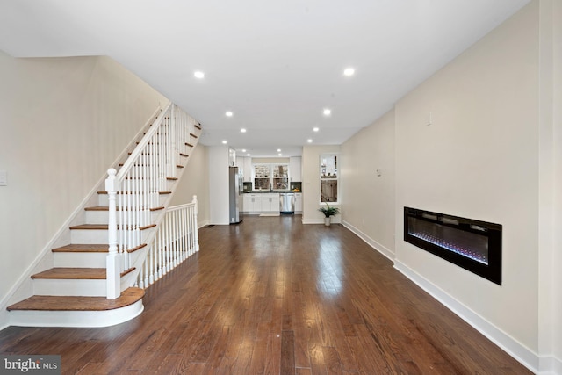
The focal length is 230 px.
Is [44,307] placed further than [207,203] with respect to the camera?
No

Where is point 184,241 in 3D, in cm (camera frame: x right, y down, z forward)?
(-164, 91, 397)

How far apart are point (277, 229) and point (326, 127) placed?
3.09 meters

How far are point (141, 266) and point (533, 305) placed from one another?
340cm

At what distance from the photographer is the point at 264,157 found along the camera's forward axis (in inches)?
400

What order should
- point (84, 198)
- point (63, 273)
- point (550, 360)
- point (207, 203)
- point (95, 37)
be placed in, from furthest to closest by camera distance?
point (207, 203) → point (84, 198) → point (63, 273) → point (95, 37) → point (550, 360)

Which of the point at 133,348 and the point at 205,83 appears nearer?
the point at 133,348

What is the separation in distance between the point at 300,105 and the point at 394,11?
192cm

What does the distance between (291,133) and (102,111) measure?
3.47 meters

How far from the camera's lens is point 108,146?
3277mm

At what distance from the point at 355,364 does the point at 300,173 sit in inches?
340

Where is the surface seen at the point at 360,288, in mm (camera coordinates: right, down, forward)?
(933, 1186, 2732)

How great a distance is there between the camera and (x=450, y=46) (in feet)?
6.68

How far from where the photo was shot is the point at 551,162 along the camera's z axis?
146 cm

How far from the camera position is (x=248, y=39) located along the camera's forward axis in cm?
191

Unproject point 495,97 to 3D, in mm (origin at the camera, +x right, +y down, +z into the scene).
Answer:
(1662, -700, 1801)

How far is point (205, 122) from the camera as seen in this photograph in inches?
174

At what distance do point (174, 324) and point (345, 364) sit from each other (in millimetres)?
1454

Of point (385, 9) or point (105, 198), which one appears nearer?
point (385, 9)

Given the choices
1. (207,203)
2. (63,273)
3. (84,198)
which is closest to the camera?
(63,273)

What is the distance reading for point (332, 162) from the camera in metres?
7.44

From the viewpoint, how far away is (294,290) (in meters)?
2.69

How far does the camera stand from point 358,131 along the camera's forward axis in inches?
209
